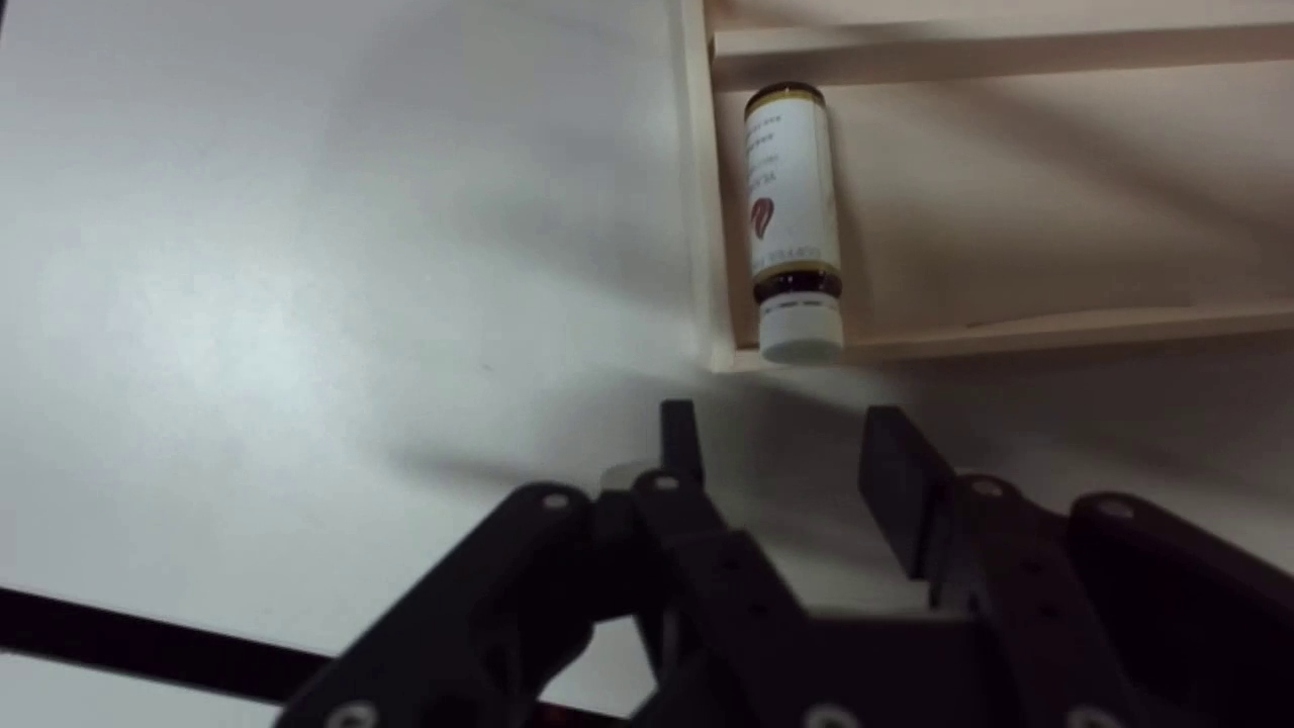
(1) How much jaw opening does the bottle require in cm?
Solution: 2.5 cm
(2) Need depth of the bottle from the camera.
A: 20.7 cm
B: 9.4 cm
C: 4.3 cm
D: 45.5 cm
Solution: A: 20.7 cm
